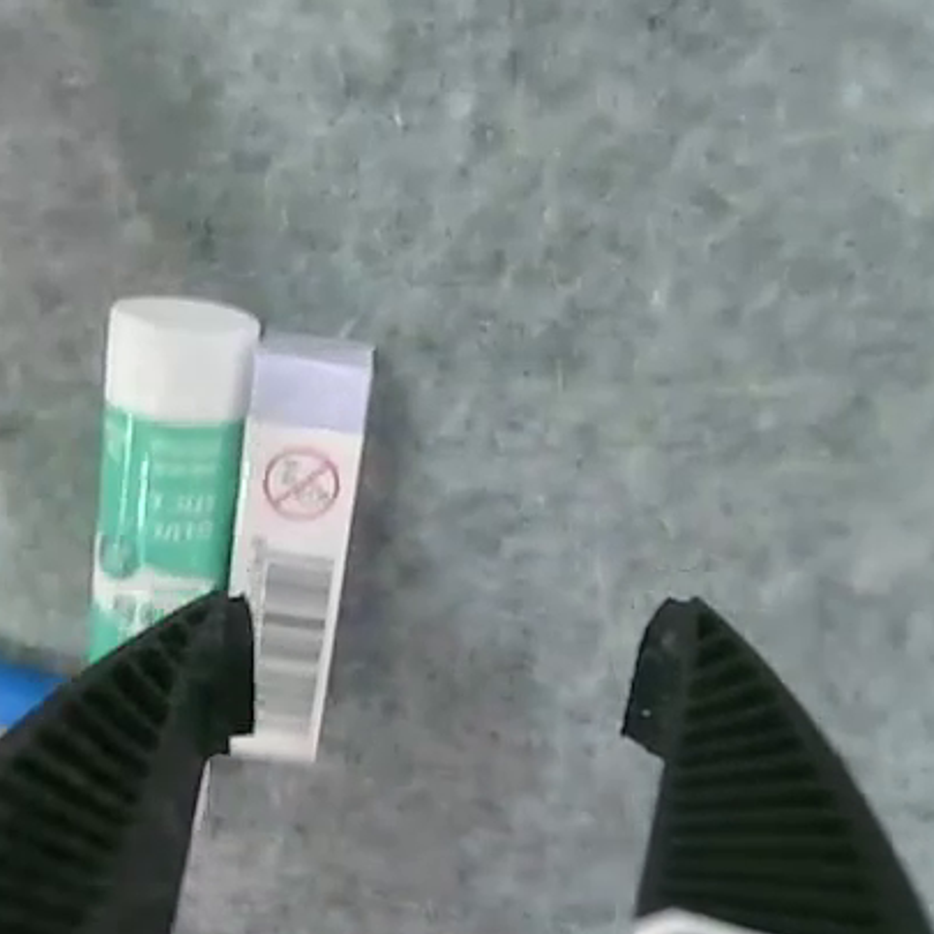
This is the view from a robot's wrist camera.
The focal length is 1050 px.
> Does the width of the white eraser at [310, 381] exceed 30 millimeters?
nope
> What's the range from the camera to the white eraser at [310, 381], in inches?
5.3 inches
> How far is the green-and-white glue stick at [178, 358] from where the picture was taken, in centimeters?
13.3 centimeters
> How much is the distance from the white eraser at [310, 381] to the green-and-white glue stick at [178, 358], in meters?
0.017 meters
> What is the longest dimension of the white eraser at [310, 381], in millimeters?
61 millimeters
